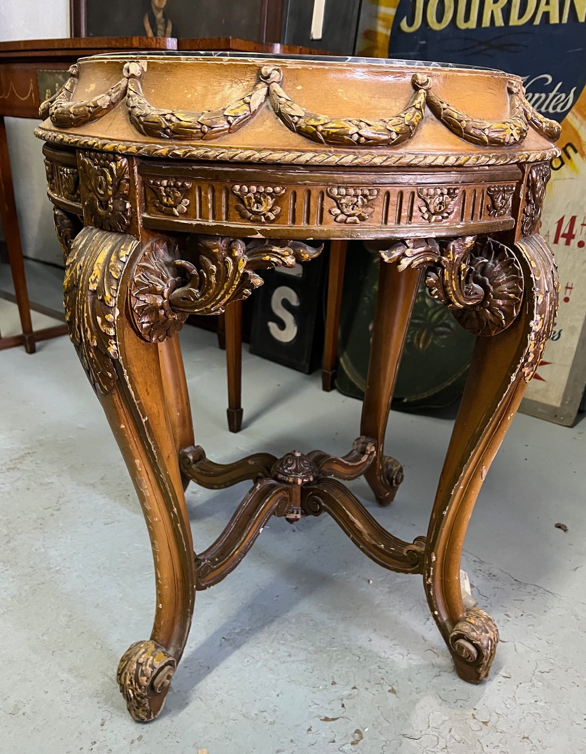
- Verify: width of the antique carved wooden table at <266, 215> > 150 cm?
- no
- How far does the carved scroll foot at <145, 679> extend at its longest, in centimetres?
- ~9.9 cm
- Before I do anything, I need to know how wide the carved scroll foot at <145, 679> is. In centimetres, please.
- ~6.6 cm
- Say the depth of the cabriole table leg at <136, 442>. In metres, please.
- ~1.005 m
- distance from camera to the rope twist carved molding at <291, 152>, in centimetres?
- ~84.0 cm
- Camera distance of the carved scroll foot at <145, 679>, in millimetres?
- ~1074 mm
